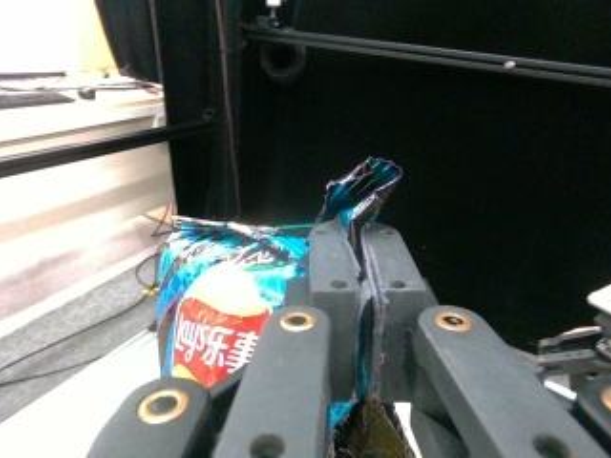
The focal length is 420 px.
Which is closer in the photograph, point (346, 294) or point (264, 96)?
point (346, 294)

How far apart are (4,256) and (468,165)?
157.4 centimetres

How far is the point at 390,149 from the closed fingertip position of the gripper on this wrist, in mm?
1346

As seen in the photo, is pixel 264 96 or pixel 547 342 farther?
pixel 264 96

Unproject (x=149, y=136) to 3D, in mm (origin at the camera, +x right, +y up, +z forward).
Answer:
(-476, 283, 1273)

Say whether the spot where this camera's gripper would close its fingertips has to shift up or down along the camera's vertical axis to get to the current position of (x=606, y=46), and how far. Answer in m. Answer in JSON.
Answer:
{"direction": "up", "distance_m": 0.476}

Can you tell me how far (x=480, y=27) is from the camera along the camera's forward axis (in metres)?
1.168

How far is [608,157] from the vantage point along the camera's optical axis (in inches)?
43.35

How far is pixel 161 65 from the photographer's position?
1228mm

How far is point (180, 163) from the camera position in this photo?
1.426 m

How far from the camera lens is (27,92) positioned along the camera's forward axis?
1539mm

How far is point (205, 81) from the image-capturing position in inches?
55.27

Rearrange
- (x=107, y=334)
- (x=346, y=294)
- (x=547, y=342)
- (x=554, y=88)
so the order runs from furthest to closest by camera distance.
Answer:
(x=107, y=334), (x=554, y=88), (x=547, y=342), (x=346, y=294)

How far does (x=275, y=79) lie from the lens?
4.977 feet

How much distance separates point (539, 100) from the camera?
3.740ft

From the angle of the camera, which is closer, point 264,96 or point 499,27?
point 499,27

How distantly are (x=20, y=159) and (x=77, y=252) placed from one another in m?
1.027

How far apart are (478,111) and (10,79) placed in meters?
1.728

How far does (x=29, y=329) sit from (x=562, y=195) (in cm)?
183.7

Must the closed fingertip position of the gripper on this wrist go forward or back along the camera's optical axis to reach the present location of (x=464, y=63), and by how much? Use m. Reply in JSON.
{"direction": "forward", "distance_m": 1.045}

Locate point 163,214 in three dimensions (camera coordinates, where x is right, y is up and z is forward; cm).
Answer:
(-73.1, 7.3, 214.5)

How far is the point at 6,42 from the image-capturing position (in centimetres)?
158.1

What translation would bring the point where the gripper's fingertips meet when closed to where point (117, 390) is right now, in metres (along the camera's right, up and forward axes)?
(-0.237, -0.187, 0.386)

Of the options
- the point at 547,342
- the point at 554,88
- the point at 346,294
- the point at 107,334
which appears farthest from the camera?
the point at 107,334

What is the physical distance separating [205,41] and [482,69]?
858 millimetres

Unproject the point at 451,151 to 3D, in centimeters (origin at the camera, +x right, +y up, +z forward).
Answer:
(46.3, 24.5, 130.3)

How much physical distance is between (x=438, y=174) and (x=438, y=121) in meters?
0.170
